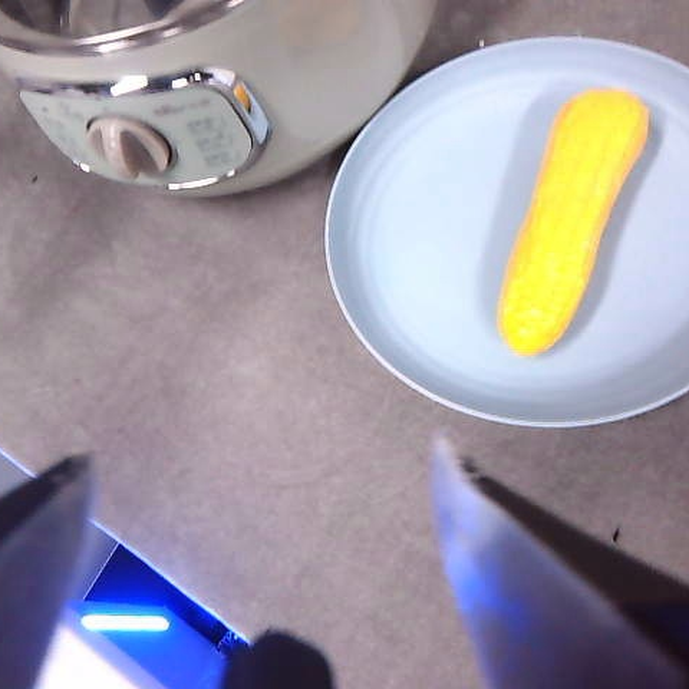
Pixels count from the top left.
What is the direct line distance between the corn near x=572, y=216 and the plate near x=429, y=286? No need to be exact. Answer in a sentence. The vector from the corn near x=572, y=216 to the plate near x=429, y=286 has a length of 7 cm.
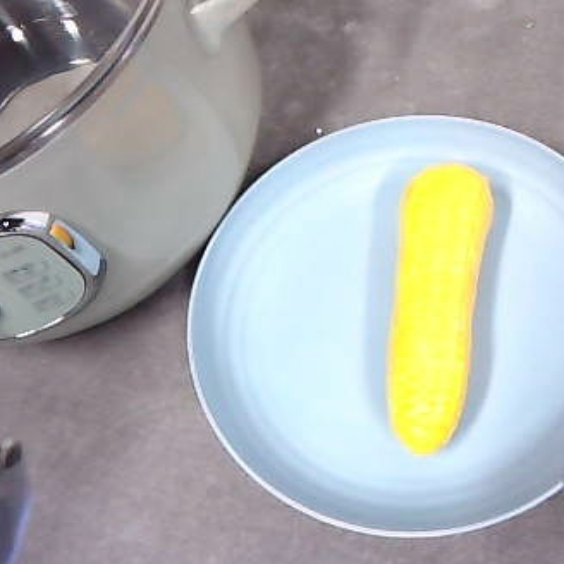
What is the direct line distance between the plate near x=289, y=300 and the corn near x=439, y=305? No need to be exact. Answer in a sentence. The vector from the plate near x=289, y=300 to the corn near x=439, y=305 has a length of 8 cm.
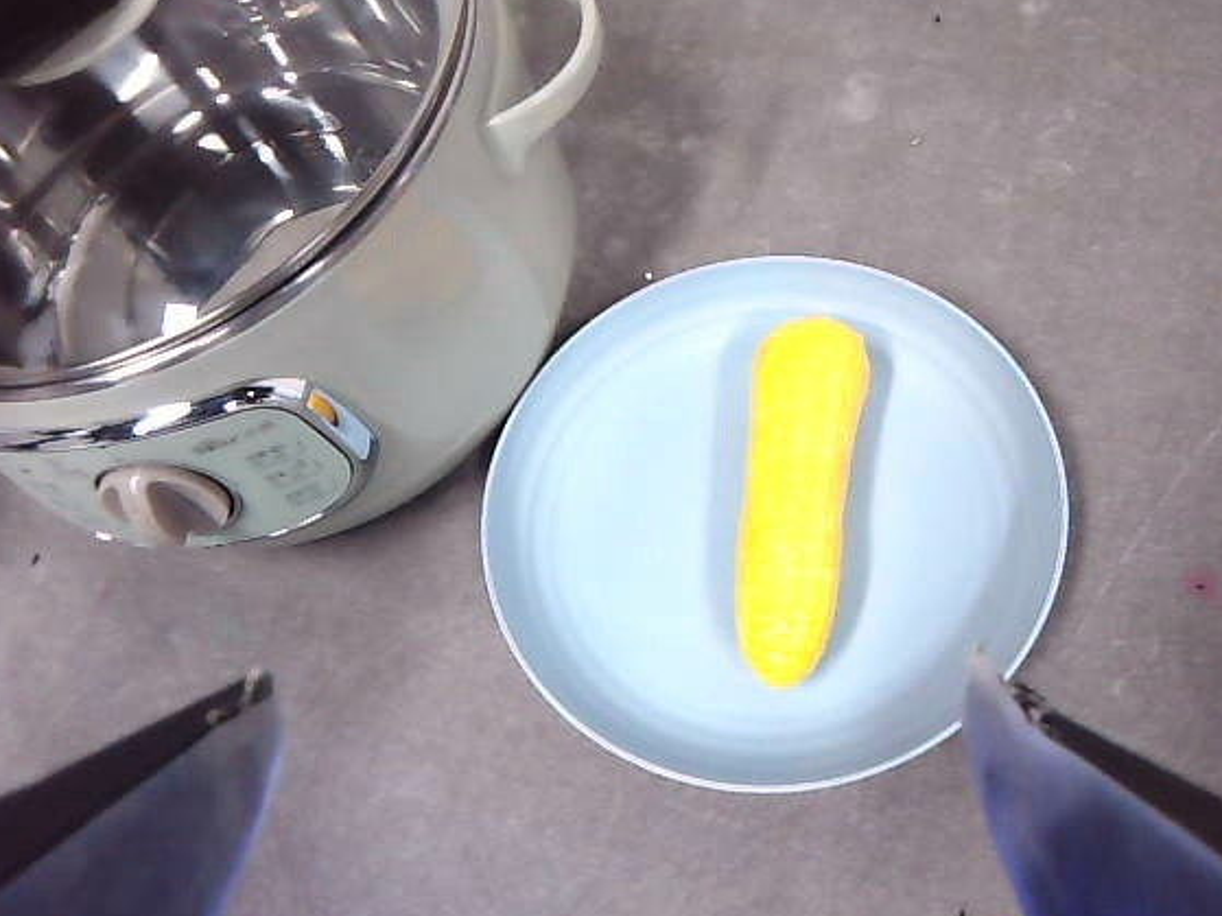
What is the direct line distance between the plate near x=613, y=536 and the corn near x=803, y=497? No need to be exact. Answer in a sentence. The vector from the plate near x=613, y=536 to the corn near x=803, y=497 has a length of 8 cm.
